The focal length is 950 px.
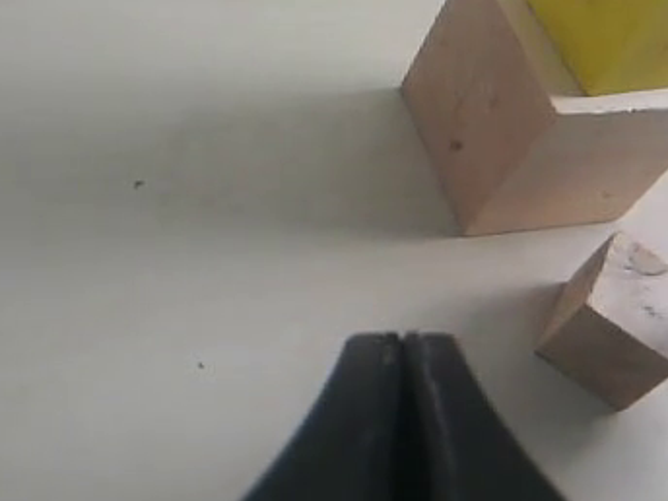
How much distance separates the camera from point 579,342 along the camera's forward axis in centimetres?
34.6

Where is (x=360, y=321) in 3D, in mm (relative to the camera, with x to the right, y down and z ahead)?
(9, 25, 339)

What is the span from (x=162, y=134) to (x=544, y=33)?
0.144 m

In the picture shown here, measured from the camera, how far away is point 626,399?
13.63 inches

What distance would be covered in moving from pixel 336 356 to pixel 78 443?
86mm

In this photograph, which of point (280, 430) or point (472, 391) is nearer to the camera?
point (472, 391)

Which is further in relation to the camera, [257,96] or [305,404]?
[257,96]

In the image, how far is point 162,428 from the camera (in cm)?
29.9

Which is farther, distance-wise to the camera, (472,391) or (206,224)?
(206,224)

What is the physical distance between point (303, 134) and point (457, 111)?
6.1cm

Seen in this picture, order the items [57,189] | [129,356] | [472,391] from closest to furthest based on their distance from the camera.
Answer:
[472,391] → [129,356] → [57,189]

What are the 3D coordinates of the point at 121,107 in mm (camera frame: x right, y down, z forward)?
(-78, -53, 355)

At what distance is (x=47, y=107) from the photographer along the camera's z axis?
0.346 metres

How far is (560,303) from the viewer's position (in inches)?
14.41

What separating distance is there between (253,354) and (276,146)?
88 mm

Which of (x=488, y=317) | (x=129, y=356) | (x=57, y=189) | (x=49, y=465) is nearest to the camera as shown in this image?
(x=49, y=465)

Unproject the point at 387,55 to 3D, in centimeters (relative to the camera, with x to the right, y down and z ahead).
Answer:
(2.3, -8.6, 41.4)

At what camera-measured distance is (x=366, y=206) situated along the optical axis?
366 millimetres

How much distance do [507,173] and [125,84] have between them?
147mm

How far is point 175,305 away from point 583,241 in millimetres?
171

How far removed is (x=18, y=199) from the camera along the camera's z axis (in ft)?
1.063

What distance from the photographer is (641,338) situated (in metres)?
0.325

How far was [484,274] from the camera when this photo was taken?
1.202 feet
